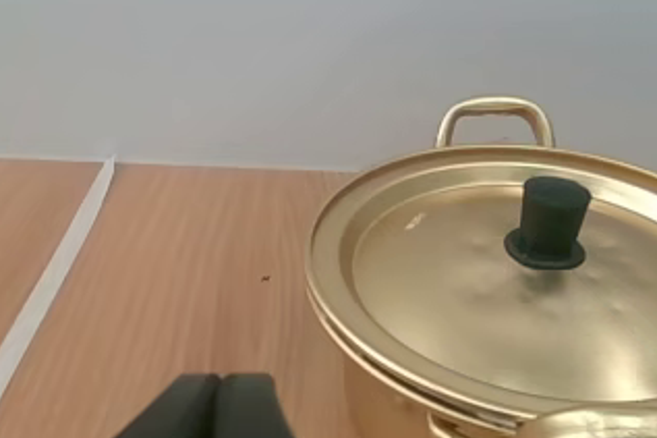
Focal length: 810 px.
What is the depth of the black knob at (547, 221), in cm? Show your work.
Real size ≈ 3.1 cm
Edges: (541, 268), (553, 177)
Size in the image = √((553 - 541)² + (268 - 177)²) = 92 px
Depth = focal length · real size / size in the image = 810 · 3.1 / 92 = 27.3 cm
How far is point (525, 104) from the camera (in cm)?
36.0
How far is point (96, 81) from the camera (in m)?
0.481
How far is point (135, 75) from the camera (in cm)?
47.8
